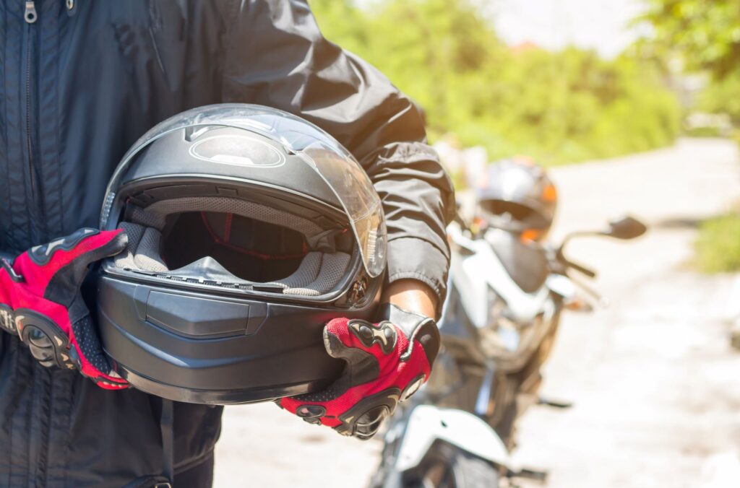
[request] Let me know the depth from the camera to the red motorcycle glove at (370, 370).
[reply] About 113.3 centimetres from the camera.
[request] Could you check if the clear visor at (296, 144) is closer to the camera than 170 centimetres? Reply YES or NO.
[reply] YES.
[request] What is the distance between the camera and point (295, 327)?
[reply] Its depth is about 110.9 centimetres.
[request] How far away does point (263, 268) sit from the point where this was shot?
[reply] I'd say 121.8 centimetres.
